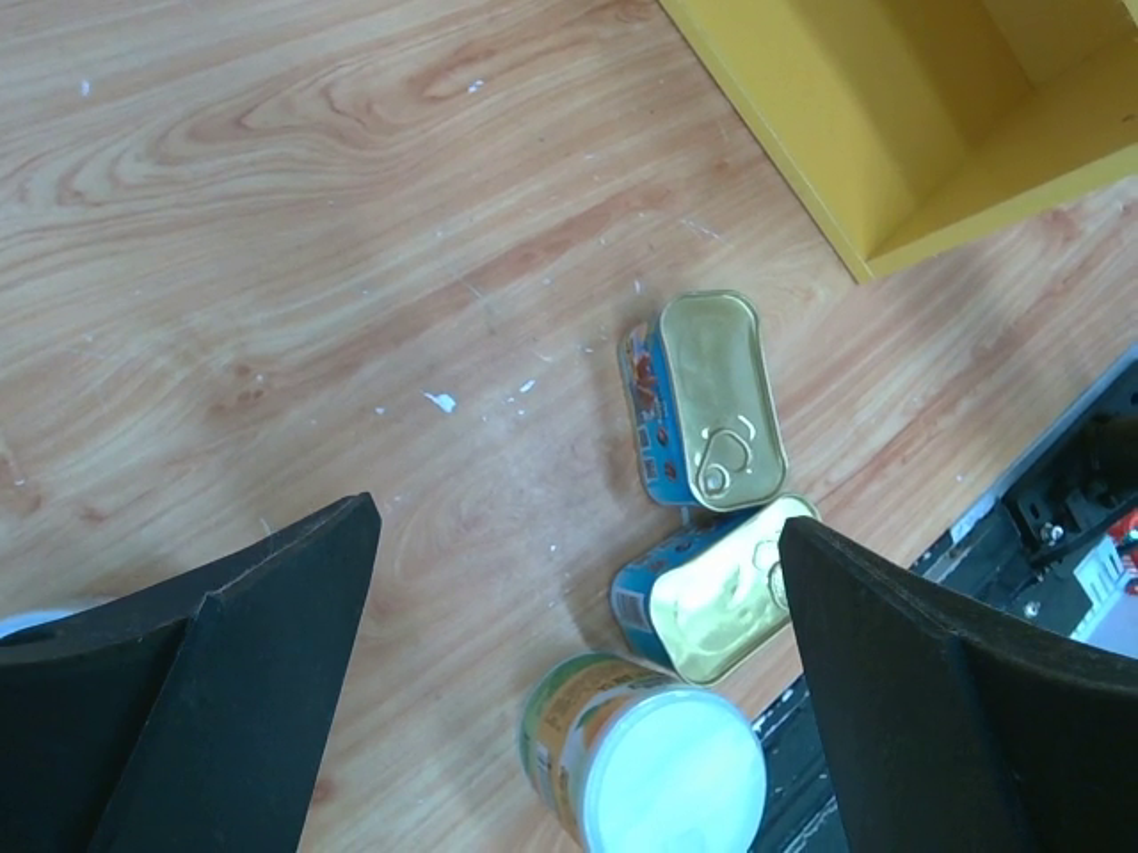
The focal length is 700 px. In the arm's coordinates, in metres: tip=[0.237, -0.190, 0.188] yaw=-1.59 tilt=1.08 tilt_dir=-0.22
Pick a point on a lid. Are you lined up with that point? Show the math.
Lid: at (678, 772)
Spot straight below the gripper: (439, 532)
Offset right in the image ≈ 0.078 m
Offset up in the image ≈ -0.086 m
Image right, in the arm's axes = (cos(yaw), sin(yaw)) = (cos(-1.59), sin(-1.59)) = (-0.019, -1.000)
Image up, in the arm's axes = (-sin(yaw), cos(yaw)) = (1.000, -0.019)
Move = offset right × image right + offset up × image up = 0.078 × (-0.019, -1.000) + (-0.086) × (1.000, -0.019) = (-0.087, -0.076) m
Target = tip + move = (0.237, -0.190) + (-0.087, -0.076) = (0.150, -0.266) m
Distance to move = √((-0.087)² + (-0.076)²) = 0.116 m
Lined up (within 0.02 m)? 0.116 ≥ 0.02, so no
